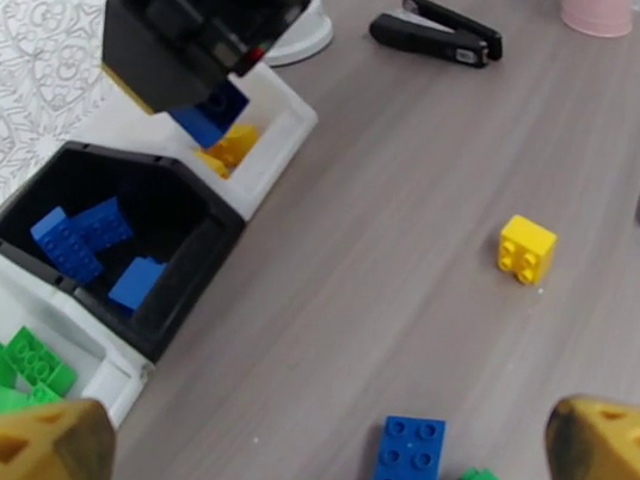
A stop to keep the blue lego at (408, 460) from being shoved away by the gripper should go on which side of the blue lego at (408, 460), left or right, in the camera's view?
right
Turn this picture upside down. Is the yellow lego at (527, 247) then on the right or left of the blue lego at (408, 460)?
left
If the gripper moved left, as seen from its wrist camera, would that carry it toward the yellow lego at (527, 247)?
no
